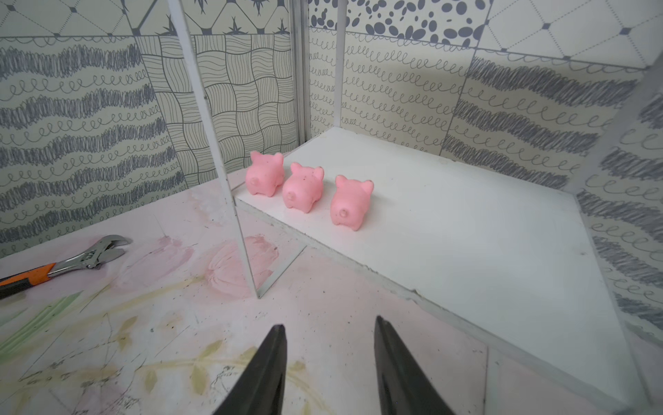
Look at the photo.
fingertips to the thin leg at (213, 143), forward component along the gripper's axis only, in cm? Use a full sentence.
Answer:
The thin leg at (213, 143) lies ahead of the gripper tips, along the gripper axis, by 12.1 centimeters.
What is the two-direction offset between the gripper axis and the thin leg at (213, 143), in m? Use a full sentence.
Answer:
Aligning the claw with the thin leg at (213, 143) in the gripper frame takes 0.093 meters left and 0.045 meters up.
